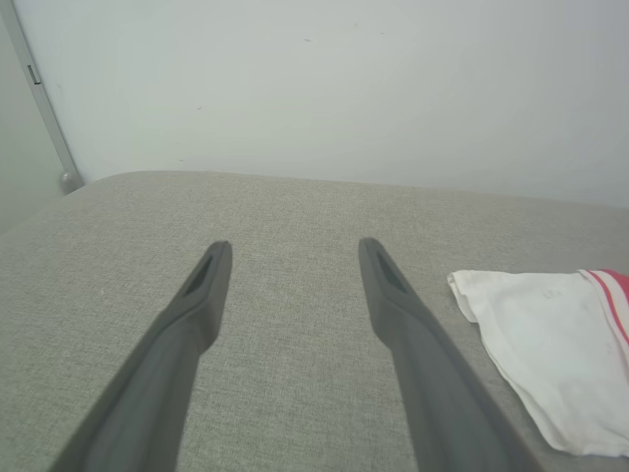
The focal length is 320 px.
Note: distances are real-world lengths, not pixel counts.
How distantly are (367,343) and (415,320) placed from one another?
15.3 centimetres

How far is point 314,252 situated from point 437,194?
0.211 metres

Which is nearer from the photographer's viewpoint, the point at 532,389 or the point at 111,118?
the point at 532,389

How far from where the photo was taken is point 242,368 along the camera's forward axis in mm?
203

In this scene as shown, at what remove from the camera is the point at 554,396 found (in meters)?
0.188

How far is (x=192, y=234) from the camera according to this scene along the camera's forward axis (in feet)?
1.041

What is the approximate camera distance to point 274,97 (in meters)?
0.569

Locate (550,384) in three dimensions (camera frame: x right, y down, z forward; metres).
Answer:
(0.144, 0.091, 0.194)

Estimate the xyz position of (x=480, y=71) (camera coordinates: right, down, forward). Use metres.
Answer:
(0.264, -0.262, 0.497)

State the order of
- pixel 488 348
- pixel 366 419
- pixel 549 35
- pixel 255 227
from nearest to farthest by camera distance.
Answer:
pixel 366 419, pixel 488 348, pixel 255 227, pixel 549 35

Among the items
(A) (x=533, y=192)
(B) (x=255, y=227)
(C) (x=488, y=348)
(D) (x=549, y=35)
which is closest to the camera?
(C) (x=488, y=348)

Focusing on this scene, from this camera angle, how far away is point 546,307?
24.3 cm

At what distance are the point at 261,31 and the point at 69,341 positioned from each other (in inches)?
20.24

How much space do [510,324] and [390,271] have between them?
0.191 metres

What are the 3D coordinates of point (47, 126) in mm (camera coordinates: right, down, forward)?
(-567, -232, 647)

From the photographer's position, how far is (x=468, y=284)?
262 millimetres

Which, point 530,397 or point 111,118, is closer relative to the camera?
point 530,397

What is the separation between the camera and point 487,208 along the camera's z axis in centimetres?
37.7

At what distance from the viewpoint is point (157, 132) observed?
2.113 feet

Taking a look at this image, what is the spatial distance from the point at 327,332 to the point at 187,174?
1.161ft

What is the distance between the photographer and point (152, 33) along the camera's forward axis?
538 mm

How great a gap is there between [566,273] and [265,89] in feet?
1.685

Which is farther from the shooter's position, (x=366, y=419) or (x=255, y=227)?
(x=255, y=227)
